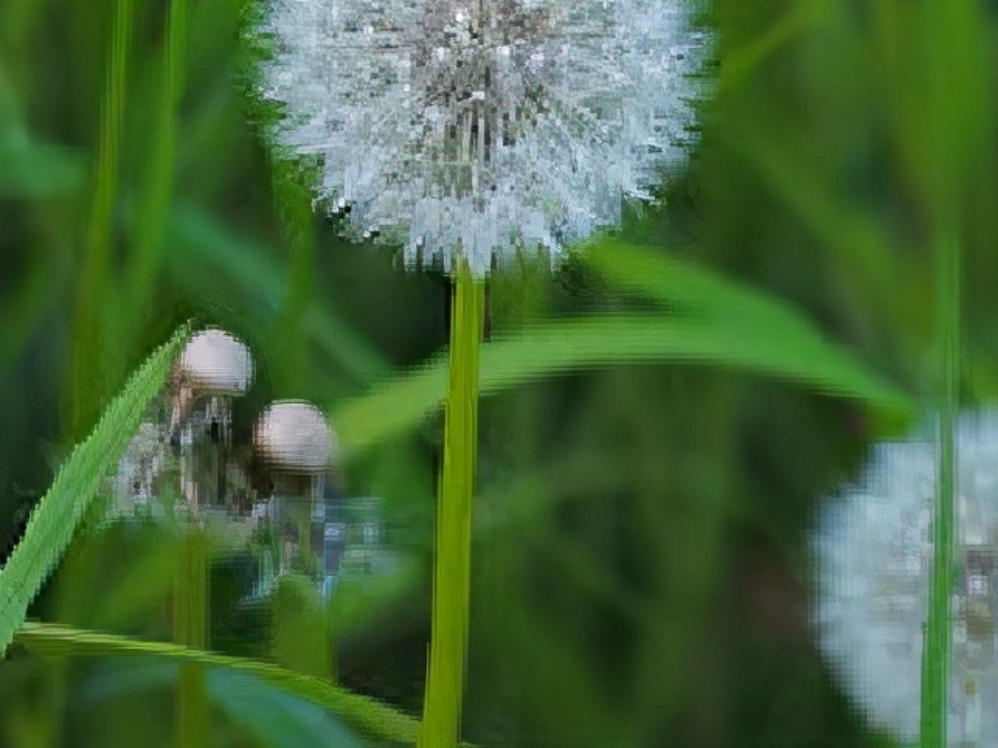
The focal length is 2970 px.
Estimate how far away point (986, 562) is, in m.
0.315
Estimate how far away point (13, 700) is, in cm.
32.5
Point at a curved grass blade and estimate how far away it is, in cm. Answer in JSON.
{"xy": [637, 346], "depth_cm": 32.7}
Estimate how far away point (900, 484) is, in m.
0.324
